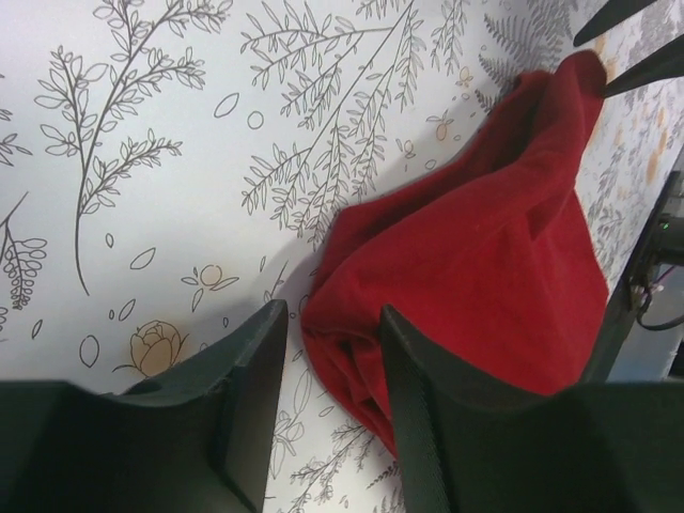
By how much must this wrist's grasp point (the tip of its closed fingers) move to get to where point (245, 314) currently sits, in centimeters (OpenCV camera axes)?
(-3.1, 0.2, 0.6)

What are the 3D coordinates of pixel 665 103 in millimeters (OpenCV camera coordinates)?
(375, -178, 468)

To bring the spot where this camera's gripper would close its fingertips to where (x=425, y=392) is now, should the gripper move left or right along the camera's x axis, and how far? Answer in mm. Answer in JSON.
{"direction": "right", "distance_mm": 18}

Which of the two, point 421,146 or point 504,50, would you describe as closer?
point 421,146

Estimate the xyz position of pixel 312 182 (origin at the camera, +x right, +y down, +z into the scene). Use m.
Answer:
(-0.008, -0.031, 0.164)

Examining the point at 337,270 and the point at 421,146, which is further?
the point at 421,146

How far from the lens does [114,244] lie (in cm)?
12.2

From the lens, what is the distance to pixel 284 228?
16.0cm

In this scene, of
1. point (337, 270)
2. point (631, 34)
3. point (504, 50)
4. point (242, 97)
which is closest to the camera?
point (242, 97)

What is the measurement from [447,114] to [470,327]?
0.108 m

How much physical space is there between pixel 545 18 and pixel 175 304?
27.4cm

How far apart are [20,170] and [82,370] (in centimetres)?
5.8

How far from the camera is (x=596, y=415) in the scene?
0.106ft

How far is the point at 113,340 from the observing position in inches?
4.98

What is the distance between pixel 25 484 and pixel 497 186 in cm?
18.4

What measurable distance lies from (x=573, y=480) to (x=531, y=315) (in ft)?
0.698

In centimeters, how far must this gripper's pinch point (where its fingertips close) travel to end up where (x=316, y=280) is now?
2.7

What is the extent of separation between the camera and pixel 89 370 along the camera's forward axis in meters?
0.124

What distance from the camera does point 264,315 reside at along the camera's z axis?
4.97 inches

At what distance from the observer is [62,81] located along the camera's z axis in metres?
0.106

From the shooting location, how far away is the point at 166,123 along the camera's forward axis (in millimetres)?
124

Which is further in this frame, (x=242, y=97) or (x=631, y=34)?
(x=631, y=34)

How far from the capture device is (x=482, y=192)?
179 mm

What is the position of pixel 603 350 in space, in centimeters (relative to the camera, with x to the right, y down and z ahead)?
(32.3, 10.7, 49.6)

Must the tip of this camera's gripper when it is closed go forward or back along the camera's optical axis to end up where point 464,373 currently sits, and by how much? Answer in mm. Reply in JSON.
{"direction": "back", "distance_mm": 65}

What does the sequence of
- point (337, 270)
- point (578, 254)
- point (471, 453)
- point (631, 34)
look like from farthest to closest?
point (631, 34) → point (578, 254) → point (337, 270) → point (471, 453)

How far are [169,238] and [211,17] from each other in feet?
0.226
